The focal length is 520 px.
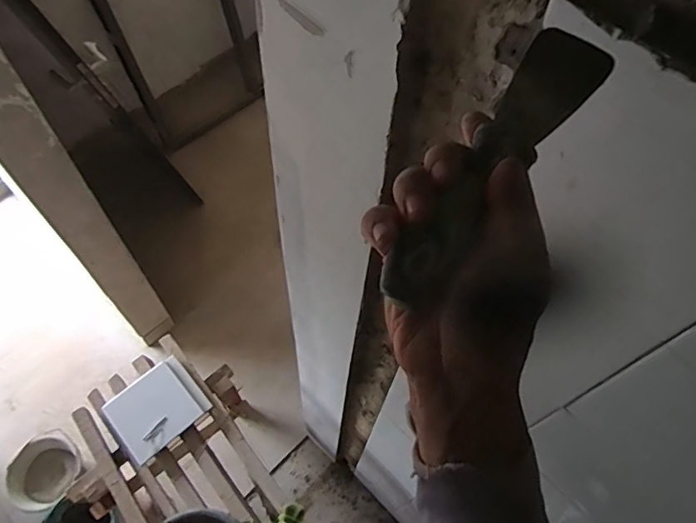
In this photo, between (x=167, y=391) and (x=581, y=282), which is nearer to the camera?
(x=581, y=282)

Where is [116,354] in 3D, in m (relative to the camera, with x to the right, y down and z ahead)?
(-1.041, 0.417, 2.322)

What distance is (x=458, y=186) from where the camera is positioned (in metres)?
0.253

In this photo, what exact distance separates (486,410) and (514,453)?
3.4 cm

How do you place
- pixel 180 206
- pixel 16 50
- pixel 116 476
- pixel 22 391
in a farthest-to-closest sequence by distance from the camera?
pixel 180 206
pixel 22 391
pixel 16 50
pixel 116 476

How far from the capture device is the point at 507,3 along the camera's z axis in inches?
13.66

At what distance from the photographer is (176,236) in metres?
2.677

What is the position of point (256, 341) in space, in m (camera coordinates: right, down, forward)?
(-0.442, 0.382, 2.486)

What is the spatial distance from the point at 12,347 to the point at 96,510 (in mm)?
1167

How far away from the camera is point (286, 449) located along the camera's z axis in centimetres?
213.3

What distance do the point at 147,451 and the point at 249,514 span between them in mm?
303

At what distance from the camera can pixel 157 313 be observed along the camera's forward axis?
2.169 meters

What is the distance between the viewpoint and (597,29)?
29.7 centimetres

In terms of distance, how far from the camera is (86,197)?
61.24 inches

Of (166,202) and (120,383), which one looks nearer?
(120,383)

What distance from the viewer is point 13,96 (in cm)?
116.9

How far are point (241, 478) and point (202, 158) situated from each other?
5.265ft

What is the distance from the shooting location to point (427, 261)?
0.246m

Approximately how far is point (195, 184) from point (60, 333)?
3.159ft

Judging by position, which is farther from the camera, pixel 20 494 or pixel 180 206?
pixel 180 206

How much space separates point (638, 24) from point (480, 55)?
0.118 m

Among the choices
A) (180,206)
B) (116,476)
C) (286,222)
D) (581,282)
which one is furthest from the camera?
(180,206)

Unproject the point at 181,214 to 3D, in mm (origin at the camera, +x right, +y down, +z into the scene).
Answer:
(-869, -246, 2706)
